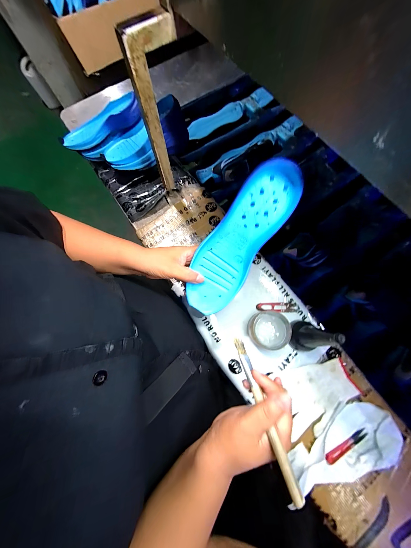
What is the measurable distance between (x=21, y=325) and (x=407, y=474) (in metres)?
0.71

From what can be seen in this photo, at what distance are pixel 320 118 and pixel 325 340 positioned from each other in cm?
34.3

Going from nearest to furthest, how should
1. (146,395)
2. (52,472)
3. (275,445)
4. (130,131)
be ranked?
(52,472) → (275,445) → (146,395) → (130,131)

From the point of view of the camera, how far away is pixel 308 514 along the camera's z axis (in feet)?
1.48

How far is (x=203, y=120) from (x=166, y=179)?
16.57 inches

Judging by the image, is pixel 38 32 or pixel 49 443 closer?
pixel 49 443

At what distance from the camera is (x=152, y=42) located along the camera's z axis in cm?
25.7

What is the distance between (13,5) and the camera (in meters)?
0.82

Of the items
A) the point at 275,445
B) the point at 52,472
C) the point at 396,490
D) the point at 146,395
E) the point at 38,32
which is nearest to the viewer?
the point at 52,472

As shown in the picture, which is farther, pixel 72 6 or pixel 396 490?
pixel 72 6

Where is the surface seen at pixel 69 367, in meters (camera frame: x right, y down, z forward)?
(-0.112, 0.077, 0.151)

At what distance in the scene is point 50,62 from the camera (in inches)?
39.40

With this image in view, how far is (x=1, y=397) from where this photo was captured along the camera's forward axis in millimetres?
124

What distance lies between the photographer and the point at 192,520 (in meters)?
0.20

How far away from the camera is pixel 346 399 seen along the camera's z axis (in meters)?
0.40

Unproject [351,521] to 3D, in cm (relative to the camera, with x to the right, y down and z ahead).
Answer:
(29.0, 49.4, 36.6)

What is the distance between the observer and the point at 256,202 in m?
0.27

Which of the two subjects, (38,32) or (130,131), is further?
(38,32)

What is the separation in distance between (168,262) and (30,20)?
4.926ft

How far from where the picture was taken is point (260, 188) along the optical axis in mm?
261

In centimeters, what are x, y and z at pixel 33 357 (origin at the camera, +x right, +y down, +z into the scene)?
(-13.0, 6.3, 13.9)

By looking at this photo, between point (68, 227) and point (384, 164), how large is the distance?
41.1 cm

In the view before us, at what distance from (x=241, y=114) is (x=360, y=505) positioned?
1.16 metres
